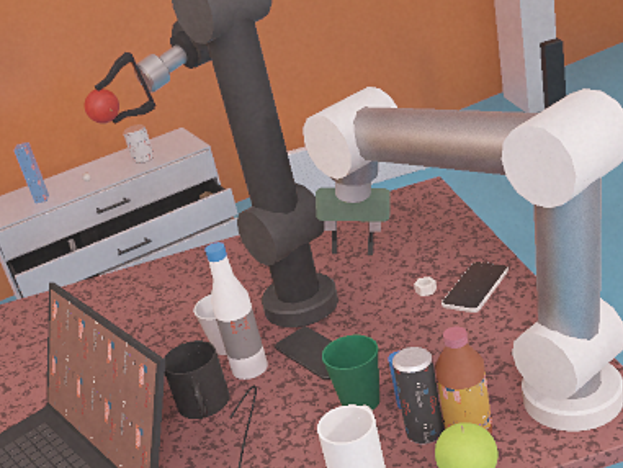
How far does the camera sit from the cup located at (357, 378)?
A) 1.95 m
B) 1.27 m
B

Checking: how far is the laptop located at (58, 462) from my camera right now?
A) 1.34 m
B) 2.23 m
C) 0.80 m
A

Say the depth of the surface at (375, 167).
A) 2.73 m
B) 1.38 m
B

